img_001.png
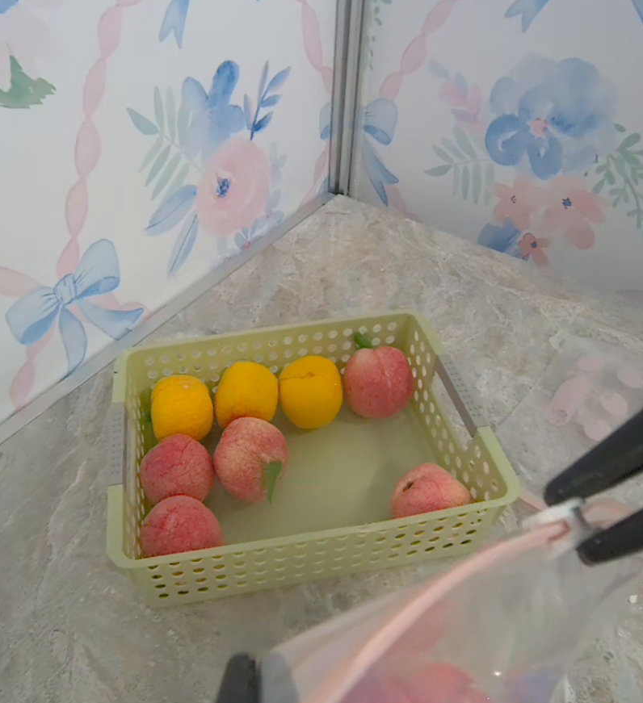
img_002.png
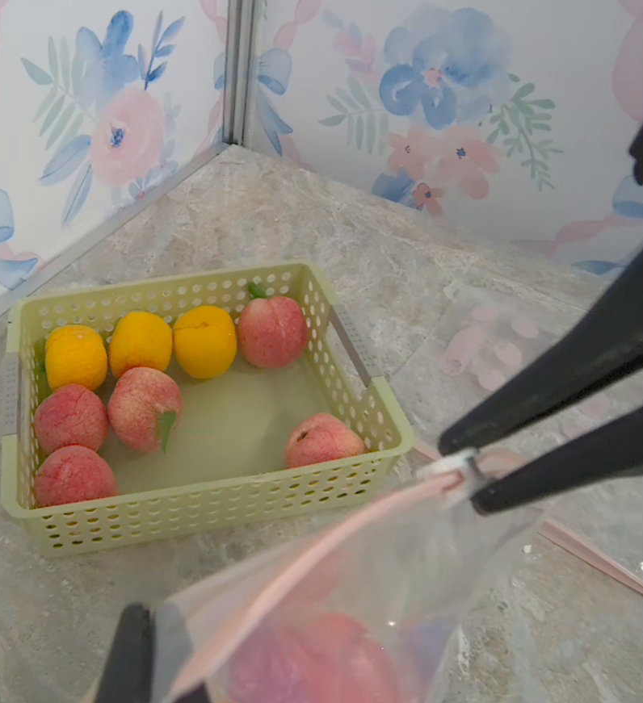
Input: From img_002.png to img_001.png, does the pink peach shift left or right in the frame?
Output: right
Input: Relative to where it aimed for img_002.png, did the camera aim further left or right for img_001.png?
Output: left
